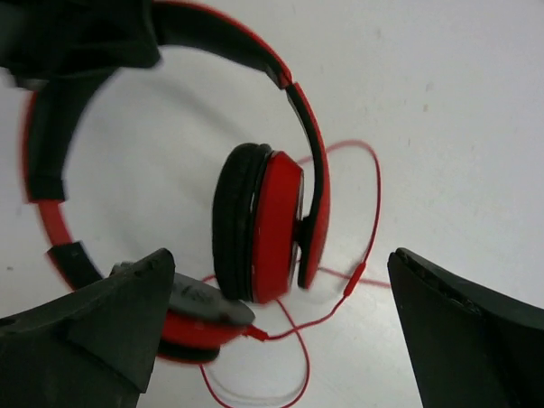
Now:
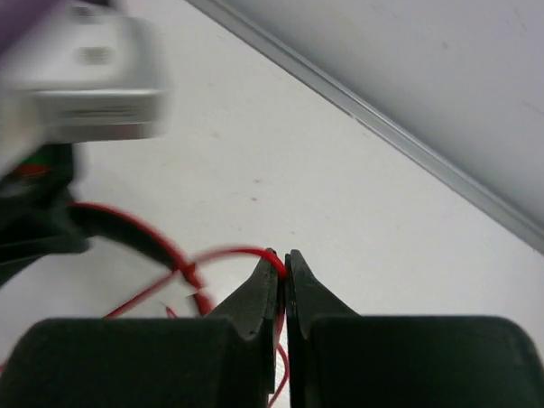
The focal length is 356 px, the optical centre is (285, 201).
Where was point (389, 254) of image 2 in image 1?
out of view
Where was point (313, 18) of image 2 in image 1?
out of view
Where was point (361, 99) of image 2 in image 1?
out of view
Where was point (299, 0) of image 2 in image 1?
out of view
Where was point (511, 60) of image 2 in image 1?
out of view
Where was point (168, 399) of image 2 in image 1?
on the gripper
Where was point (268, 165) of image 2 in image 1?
[443, 67]
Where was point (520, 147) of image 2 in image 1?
out of view
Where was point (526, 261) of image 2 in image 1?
out of view
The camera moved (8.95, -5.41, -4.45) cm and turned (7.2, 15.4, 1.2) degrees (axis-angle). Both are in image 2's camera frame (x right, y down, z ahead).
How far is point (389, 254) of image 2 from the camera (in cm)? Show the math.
In image 1: out of view, so can't triangulate
Estimated depth ≈ 51.9 cm
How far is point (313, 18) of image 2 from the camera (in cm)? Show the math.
In image 1: out of view, so can't triangulate
Estimated depth ≈ 55.0 cm
